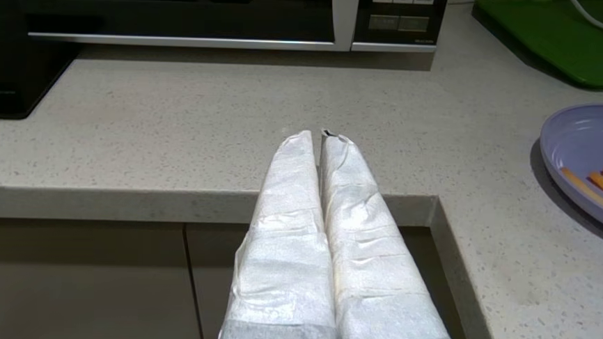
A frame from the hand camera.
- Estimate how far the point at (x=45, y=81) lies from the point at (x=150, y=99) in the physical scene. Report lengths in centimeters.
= 12.9
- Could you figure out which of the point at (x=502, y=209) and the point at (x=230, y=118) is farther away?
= point at (x=230, y=118)
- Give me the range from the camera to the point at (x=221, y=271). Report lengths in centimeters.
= 45.1
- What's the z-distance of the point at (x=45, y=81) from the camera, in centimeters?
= 48.2
